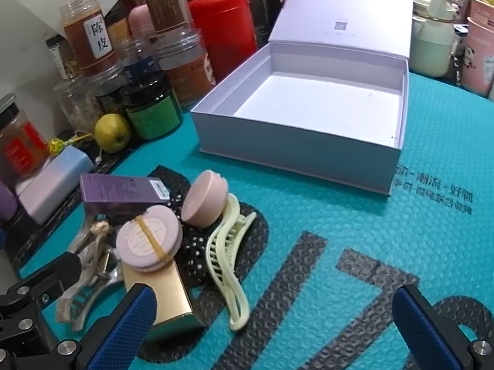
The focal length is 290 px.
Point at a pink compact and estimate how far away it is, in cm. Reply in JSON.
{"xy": [204, 203], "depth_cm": 22.3}
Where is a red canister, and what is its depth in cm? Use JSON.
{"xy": [222, 14], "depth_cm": 35.6}
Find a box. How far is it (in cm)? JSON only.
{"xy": [318, 104], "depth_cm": 37.6}
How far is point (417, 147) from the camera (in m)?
0.313
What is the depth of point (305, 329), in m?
0.196
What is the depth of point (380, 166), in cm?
24.9
